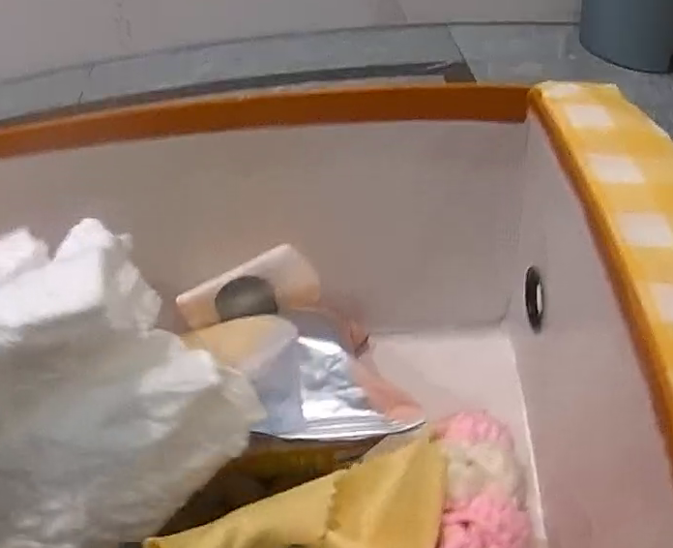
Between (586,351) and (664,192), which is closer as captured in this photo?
(586,351)

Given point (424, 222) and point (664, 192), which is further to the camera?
point (664, 192)

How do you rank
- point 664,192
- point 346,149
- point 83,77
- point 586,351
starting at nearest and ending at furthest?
1. point 586,351
2. point 346,149
3. point 664,192
4. point 83,77

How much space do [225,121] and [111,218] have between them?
57mm

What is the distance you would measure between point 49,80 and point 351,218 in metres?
1.45

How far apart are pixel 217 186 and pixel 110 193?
3.8 centimetres

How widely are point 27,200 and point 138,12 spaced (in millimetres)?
1353

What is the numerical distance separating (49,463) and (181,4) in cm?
146.4

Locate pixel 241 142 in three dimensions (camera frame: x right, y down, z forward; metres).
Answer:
(-0.031, -0.044, 0.240)

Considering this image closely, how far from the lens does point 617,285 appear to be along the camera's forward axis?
164 millimetres

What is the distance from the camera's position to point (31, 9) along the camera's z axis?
1413 mm

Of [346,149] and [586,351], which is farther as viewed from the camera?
[346,149]

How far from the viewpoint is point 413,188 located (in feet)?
0.83

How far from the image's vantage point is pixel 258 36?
1.51 m

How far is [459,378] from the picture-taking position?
285 millimetres

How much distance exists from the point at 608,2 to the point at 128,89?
0.98 meters

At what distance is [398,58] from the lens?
1402mm

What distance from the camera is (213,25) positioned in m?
1.49

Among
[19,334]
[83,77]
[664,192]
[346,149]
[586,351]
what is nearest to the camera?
[19,334]

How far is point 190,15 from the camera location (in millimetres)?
1467

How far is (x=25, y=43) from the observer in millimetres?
1461

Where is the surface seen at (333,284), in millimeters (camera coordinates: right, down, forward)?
(-1, 4, 283)

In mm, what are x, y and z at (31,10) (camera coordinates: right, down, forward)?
(-634, -600, 1412)
